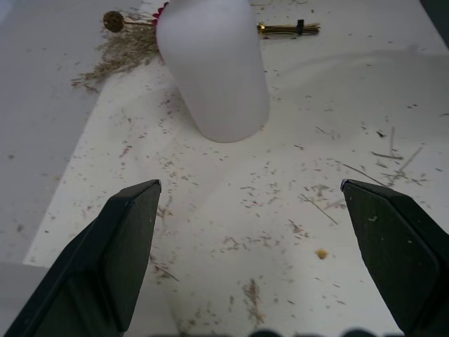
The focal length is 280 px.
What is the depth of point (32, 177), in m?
0.30
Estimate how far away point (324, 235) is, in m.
0.19
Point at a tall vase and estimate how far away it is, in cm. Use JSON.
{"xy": [208, 40], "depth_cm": 17.8}
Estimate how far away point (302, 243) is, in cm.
19.2
